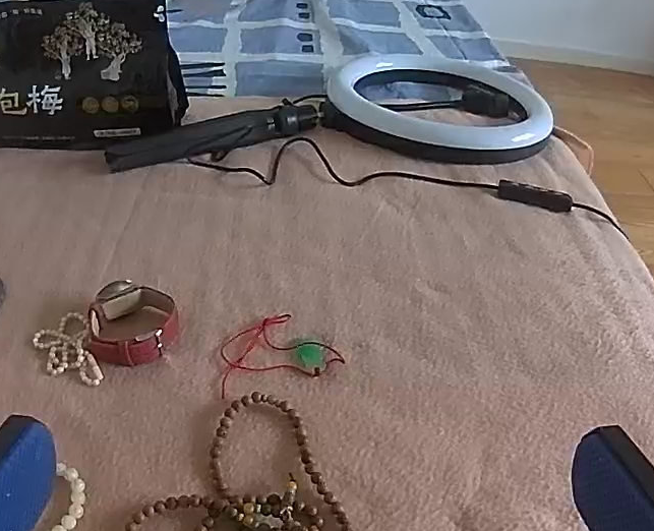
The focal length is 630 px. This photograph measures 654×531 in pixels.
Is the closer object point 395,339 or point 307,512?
point 307,512

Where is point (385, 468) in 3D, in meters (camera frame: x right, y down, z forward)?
(0.032, 0.111, 0.329)

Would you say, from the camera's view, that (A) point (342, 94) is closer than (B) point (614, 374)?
No

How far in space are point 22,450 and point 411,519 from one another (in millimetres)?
253

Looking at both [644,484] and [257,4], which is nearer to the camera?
[644,484]

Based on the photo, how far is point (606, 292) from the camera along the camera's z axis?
451 mm

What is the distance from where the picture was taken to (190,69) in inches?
30.27

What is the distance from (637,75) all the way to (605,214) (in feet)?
4.98

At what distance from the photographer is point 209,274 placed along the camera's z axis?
44.5cm

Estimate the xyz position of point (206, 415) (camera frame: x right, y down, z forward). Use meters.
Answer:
(-0.068, 0.087, 0.348)

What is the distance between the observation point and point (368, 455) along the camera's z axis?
334mm

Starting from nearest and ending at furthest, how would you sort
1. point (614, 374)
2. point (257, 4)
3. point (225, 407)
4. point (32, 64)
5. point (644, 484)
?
point (644, 484) → point (225, 407) → point (614, 374) → point (32, 64) → point (257, 4)

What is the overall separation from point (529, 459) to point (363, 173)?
12.25 inches

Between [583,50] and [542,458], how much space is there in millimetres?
1719

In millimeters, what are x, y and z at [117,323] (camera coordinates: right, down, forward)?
(-139, 40, 400)

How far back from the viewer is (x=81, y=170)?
21.55 inches

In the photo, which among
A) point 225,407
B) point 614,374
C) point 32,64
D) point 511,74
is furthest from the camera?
point 511,74

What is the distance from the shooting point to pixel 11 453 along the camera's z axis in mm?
93

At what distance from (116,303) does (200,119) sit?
280mm

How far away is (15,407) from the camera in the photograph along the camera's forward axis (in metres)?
0.34

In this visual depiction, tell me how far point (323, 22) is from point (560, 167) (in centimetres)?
50.1

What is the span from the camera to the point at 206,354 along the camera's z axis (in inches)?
15.13

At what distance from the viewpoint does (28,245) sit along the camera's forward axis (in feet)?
1.50
